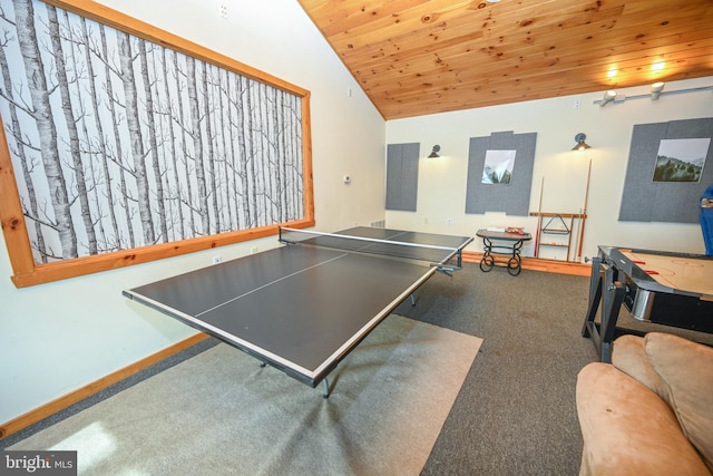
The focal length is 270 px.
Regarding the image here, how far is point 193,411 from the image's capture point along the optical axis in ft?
5.24

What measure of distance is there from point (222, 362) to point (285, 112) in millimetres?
2530

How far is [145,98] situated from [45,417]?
209cm

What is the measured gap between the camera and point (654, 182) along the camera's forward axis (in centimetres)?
346

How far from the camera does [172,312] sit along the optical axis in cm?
129

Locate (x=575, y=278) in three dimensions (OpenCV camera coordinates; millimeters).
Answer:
(2954, 541, 3699)

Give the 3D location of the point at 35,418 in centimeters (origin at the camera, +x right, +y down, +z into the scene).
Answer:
(-183, 103, 156)

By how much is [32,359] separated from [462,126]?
17.5 feet

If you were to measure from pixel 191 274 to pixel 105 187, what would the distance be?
31.9 inches

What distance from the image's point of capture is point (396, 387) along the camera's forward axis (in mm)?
1771

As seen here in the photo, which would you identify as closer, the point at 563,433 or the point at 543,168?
the point at 563,433

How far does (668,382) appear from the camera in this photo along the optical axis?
0.82 meters

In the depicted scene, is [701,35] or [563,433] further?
[701,35]

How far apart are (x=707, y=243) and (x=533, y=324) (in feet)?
5.29

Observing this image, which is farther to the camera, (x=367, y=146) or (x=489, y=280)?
(x=367, y=146)

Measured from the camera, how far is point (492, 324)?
253 cm

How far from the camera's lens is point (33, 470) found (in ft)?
4.20

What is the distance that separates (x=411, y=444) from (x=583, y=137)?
4.36m

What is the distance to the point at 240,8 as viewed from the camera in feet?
8.13

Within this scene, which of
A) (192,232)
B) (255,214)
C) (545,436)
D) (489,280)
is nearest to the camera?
(545,436)

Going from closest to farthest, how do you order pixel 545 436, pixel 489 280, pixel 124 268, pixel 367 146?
pixel 545 436, pixel 124 268, pixel 489 280, pixel 367 146

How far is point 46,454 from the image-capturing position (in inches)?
53.5

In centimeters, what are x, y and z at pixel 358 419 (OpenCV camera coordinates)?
(1, 101, 153)
